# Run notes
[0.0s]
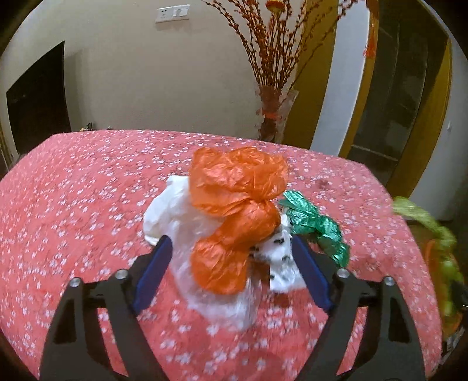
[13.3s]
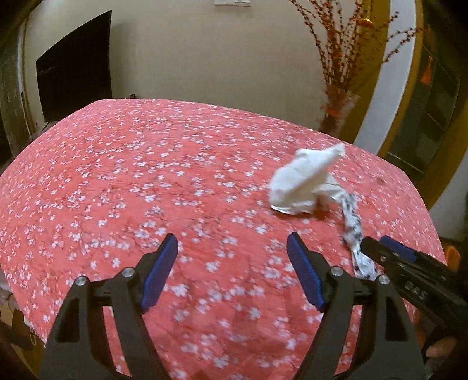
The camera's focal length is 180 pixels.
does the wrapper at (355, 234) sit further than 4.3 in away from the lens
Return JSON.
{"answer": true}
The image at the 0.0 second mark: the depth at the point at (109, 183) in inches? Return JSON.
{"answer_in": 10.0}
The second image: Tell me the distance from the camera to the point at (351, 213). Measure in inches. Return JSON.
{"answer_in": 7.9}
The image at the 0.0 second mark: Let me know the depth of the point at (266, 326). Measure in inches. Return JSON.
{"answer_in": 5.1}
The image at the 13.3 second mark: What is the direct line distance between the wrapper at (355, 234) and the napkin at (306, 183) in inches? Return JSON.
{"answer_in": 3.4}
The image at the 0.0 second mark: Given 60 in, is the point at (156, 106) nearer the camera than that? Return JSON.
{"answer": true}
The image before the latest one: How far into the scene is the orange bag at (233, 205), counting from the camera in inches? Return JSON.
{"answer_in": 5.8}
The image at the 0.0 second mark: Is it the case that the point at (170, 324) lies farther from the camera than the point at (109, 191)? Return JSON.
{"answer": false}
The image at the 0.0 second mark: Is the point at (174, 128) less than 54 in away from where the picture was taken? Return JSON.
{"answer": true}
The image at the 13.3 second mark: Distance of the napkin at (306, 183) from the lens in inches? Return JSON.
{"answer_in": 7.5}
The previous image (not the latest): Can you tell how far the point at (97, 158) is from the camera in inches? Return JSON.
{"answer_in": 12.2}
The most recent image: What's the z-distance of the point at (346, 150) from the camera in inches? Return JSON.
{"answer_in": 15.0}
